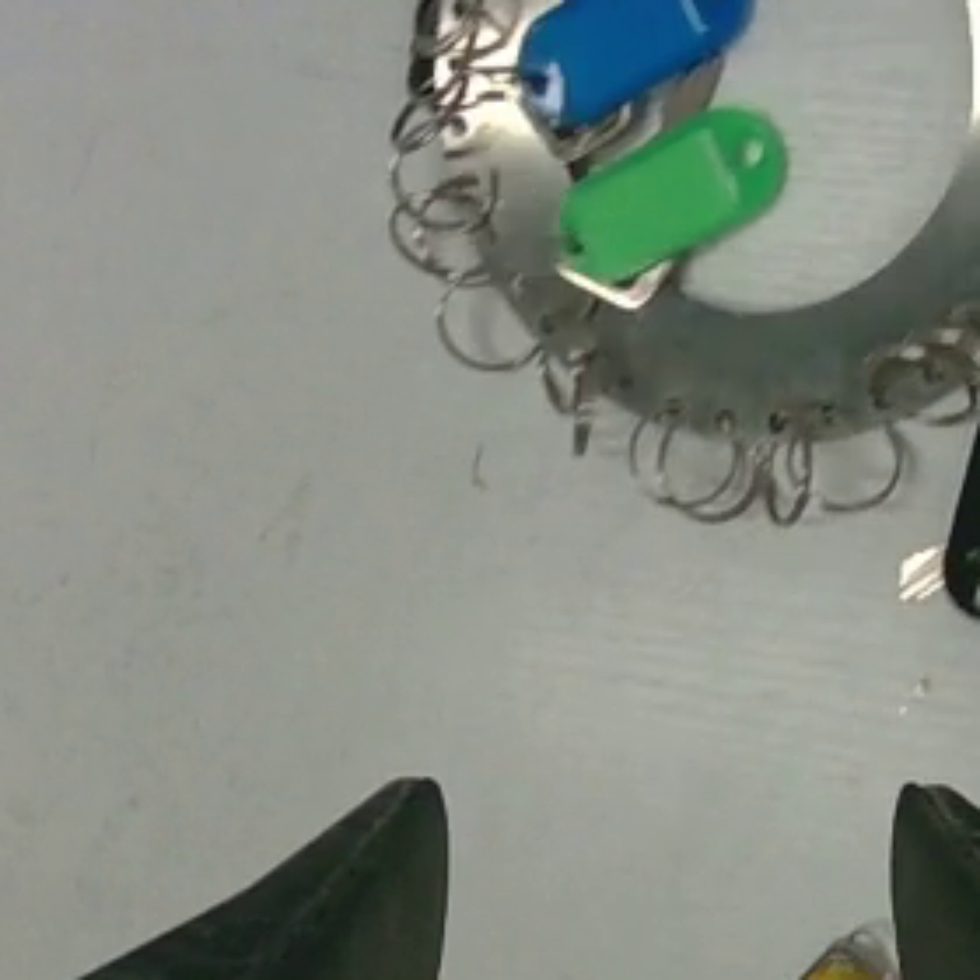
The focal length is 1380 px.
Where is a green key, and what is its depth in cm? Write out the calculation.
Pixel: (705, 180)
Endpoints: (566, 247), (782, 139)
Apparent span = √((782 - 566)² + (247 - 139)²) = 241 px
Physical span ≈ 4.9 cm
Distance = focal length · physical span / apparent span = 1380 · 4.9 / 241 = 28.1 cm
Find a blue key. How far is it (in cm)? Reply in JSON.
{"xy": [666, 15], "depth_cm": 26.8}
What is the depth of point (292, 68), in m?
0.311
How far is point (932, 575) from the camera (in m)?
0.282
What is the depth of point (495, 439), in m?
0.314
